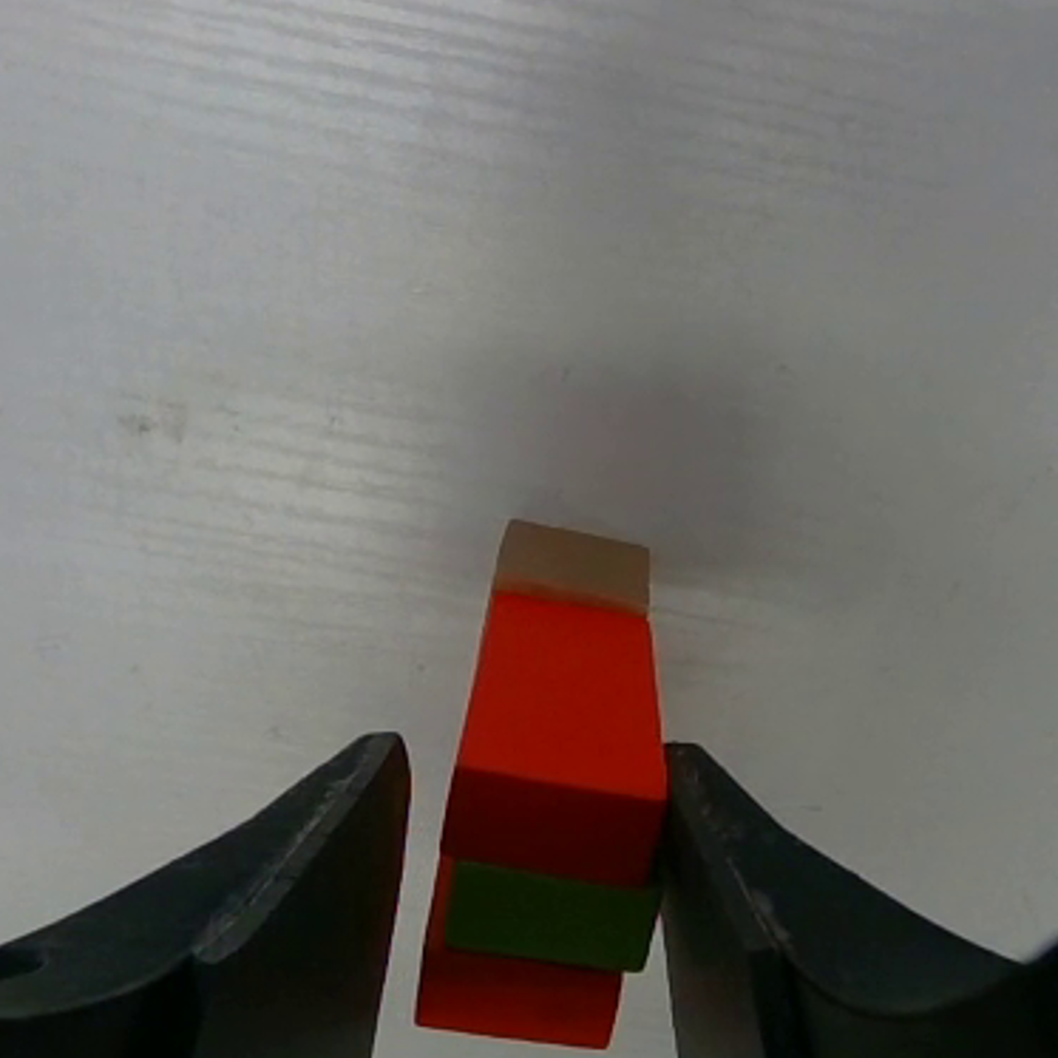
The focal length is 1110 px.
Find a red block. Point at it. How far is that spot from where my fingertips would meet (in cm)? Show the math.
Where the fingertips would meet: pixel (528, 762), depth ≈ 14.9 cm
Red block: pixel (560, 787), depth ≈ 12.4 cm
Ahead = object depth - fingertip depth = 12.4 - 14.9 = -2.5 cm
Right of the fingertips ≈ 0.4 cm
Down from the fingertips ≈ 0.0 cm
Straight-line distance = √(ahead² + right² + down²) = √((-2.5)² + 0.4² + 0.0²) = 2.5 cm
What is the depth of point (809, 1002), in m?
0.063
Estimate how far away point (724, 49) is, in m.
0.156
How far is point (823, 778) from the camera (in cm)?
20.8
